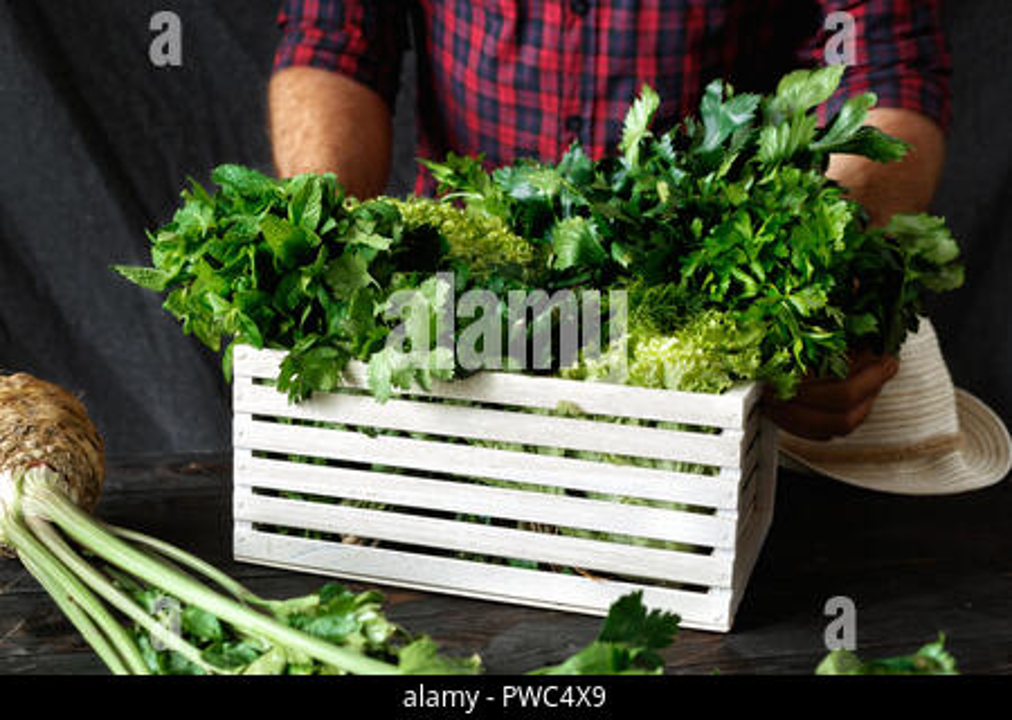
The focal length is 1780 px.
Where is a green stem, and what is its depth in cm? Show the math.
Pixel: (187, 583)
Opposite edges: (25, 498), (390, 673)
Size in pixels = sqrt((390 - 25)^2 + (673 - 498)^2) = 405 px
Real size: about 25.7 cm
Depth = focal length * real size / size in pixels = 1780 * 25.7 / 405 = 113.0 cm
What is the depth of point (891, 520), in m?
1.373
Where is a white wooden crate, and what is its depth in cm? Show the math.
Pixel: (500, 496)
Opposite edges: (235, 469), (770, 509)
Size in pixels = sqrt((770 - 235)^2 + (509 - 469)^2) = 536 px
Real size: about 36.1 cm
Depth = focal length * real size / size in pixels = 1780 * 36.1 / 536 = 119.9 cm
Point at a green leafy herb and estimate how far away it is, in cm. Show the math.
Pixel: (891, 664)
Opposite edges: (817, 669), (954, 660)
Size in pixels = sqrt((954 - 817)^2 + (669 - 660)^2) = 137 px
Real size: about 7.4 cm
Depth = focal length * real size / size in pixels = 1780 * 7.4 / 137 = 96.1 cm
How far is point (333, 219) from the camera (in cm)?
116.9
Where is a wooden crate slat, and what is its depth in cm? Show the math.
Pixel: (549, 392)
Opposite edges: (235, 365), (747, 410)
Size in pixels = sqrt((747 - 235)^2 + (410 - 365)^2) = 514 px
Real size: about 33.3 cm
Depth = focal length * real size / size in pixels = 1780 * 33.3 / 514 = 115.3 cm
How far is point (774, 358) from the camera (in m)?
1.172
